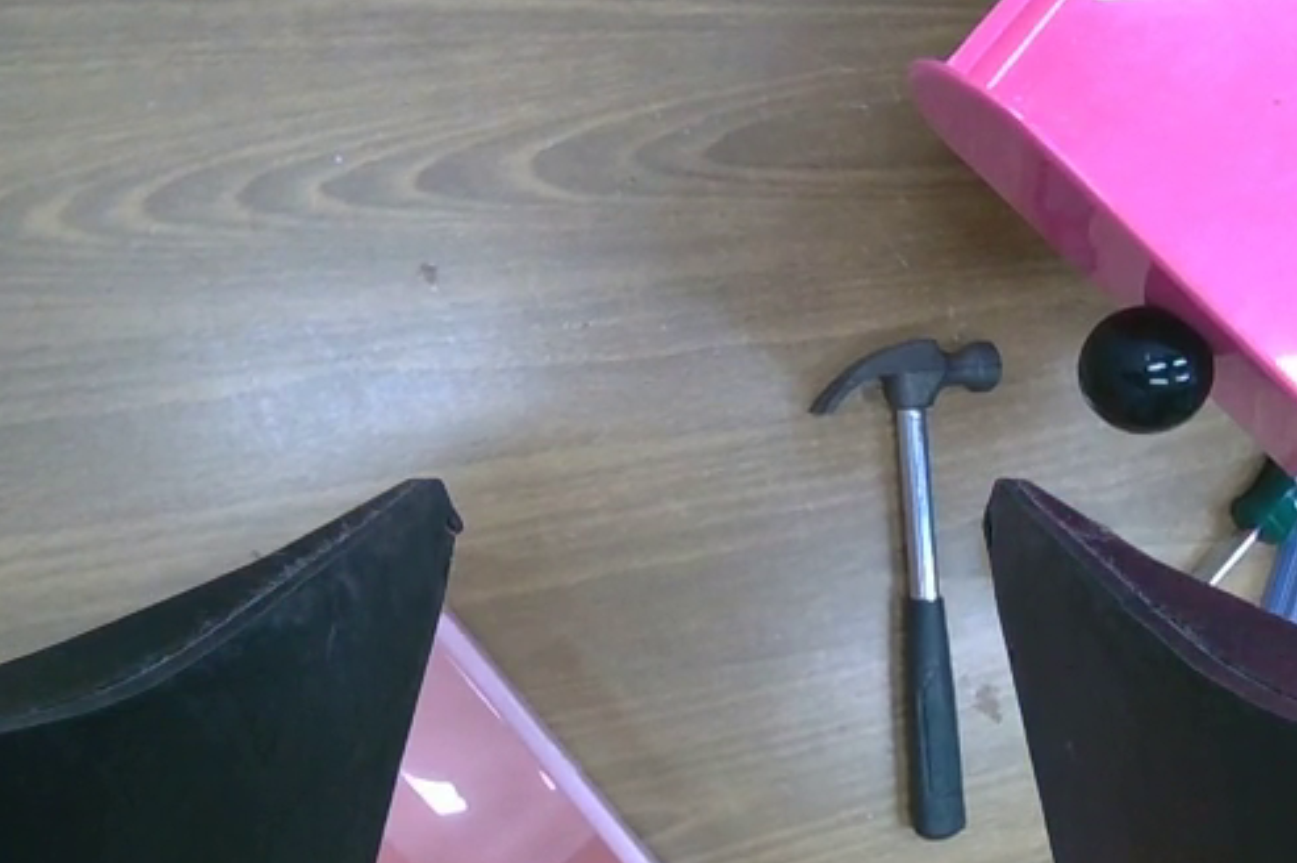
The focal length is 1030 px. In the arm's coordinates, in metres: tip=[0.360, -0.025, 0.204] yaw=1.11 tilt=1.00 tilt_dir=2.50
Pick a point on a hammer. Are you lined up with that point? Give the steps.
Hammer: at (916, 367)
Where the gripper would land if lowered straight down: (581, 489)
Offset right in the picture: about 0.108 m
Offset up in the picture: about 0.039 m
Picture right, in the arm's axes = (cos(yaw), sin(yaw)) = (cos(1.11), sin(1.11)) = (0.445, 0.896)
Picture up, in the arm's axes = (-sin(yaw), cos(yaw)) = (-0.896, 0.445)
Move = offset right * picture right + offset up * picture up = 0.108 * (0.445, 0.896) + 0.039 * (-0.896, 0.445) = (0.013, 0.114) m
New position = tip + move = (0.360, -0.025) + (0.013, 0.114) = (0.373, 0.089) m
Length of the move = sqrt(0.013^2 + 0.114^2) = 0.115 m
Lined up (within 0.02 m)? 0.115 >= 0.02, so no
